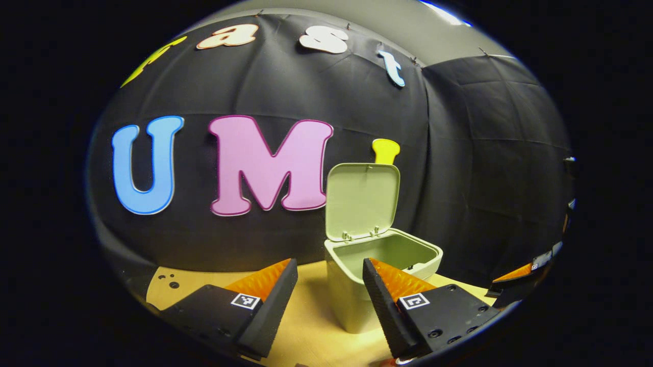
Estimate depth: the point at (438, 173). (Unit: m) It's about 0.754 meters away.
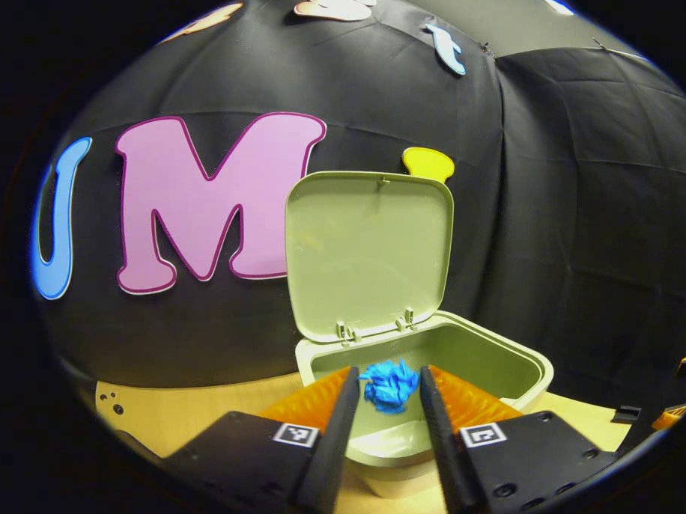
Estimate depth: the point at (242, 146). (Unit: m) It's about 0.299 meters away.
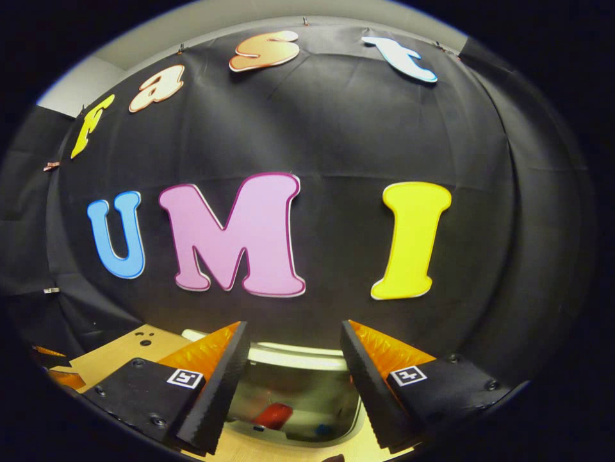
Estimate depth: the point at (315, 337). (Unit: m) It's about 0.487 meters away.
